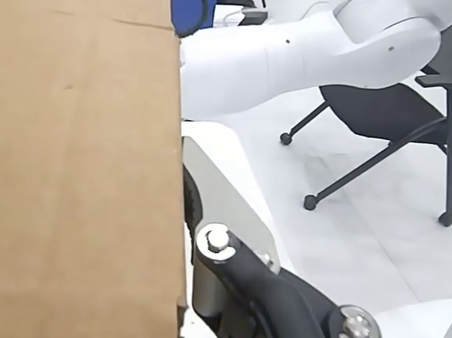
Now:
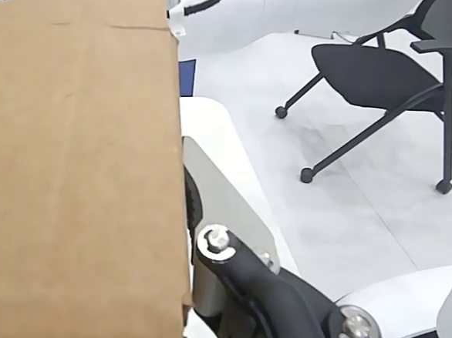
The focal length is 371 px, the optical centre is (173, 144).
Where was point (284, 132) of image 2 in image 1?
[289, 158]
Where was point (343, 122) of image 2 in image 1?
[347, 151]
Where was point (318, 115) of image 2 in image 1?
[323, 144]
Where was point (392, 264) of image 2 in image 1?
[394, 295]
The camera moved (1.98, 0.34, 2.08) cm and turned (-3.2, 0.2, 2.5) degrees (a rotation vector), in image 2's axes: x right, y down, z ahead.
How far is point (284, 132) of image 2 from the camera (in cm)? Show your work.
Match in image 1: (289, 158)
Lens distortion: small
With the camera's turn undone = (289, 158) rotated by (3.2, -0.2, -2.5) degrees = (288, 132)
Parallax in x = 288 - 284 = 4 px, too small to triangulate
Depth by eye ≈ 173.8 cm
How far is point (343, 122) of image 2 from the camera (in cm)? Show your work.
Match in image 1: (347, 151)
Lens distortion: small
With the camera's turn undone = (347, 151) rotated by (3.2, -0.2, -2.5) degrees = (345, 123)
Parallax in x = 345 - 343 = 2 px, too small to triangulate
Depth by eye ≈ 183.5 cm
